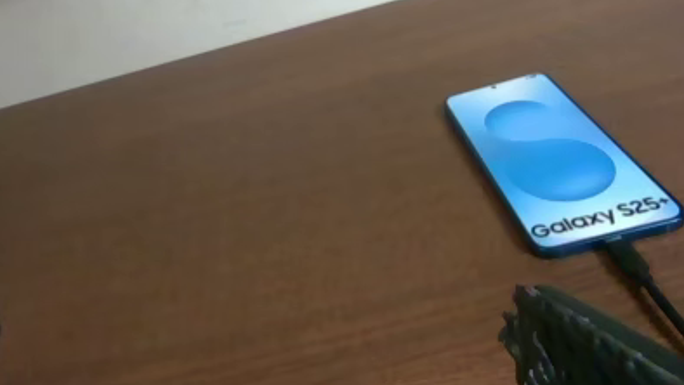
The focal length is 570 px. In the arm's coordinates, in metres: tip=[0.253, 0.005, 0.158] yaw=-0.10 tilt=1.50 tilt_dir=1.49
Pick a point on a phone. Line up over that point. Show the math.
Phone: pixel (582, 195)
Going straight down, the gripper lands: below the picture
Error right in the picture ≈ 0.135 m
Error up in the picture ≈ 0.176 m
Picture right, in the arm's axes = (cos(yaw), sin(yaw)) = (cos(-0.10), sin(-0.10)) = (0.995, -0.100)
Picture up, in the arm's axes = (-sin(yaw), cos(yaw)) = (0.100, 0.995)
Move = error right · picture right + error up · picture up = 0.135 · (0.995, -0.100) + 0.176 · (0.100, 0.995) = (0.152, 0.162) m
Target = tip + move = (0.253, 0.005) + (0.152, 0.162) = (0.405, 0.167) m
Length of the move = √(0.152² + 0.162²) = 0.222 m
Lined up before the move (within 0.02 m)? 0.222 ≥ 0.02, so no
